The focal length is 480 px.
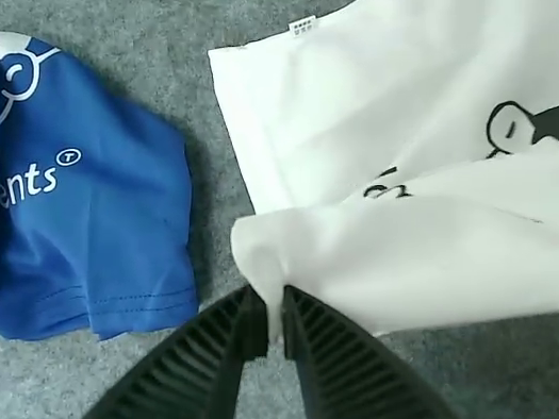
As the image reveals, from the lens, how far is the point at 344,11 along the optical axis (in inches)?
9.86

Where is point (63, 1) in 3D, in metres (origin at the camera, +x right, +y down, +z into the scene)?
(-0.124, -0.119, 0.284)

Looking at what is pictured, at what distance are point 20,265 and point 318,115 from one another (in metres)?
0.177

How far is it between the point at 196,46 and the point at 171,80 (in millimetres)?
23

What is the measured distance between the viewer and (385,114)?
0.244 m

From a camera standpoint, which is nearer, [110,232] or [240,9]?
[110,232]

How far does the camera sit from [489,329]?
0.778 ft

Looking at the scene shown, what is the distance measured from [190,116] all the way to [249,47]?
0.049 meters

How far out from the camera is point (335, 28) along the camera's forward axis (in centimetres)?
25.0

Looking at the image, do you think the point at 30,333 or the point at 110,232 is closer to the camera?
the point at 110,232

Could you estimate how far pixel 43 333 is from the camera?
275 millimetres

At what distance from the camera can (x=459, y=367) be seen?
0.785 ft

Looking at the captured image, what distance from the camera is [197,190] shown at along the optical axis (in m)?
0.266

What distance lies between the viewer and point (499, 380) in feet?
0.773

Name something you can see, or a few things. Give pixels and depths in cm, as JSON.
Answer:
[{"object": "blue shirt", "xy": [56, 230], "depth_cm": 24.0}]

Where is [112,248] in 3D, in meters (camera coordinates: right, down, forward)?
(-0.080, 0.019, 0.235)

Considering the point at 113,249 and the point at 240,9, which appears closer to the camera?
the point at 113,249

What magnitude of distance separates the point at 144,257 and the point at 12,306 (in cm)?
8.7
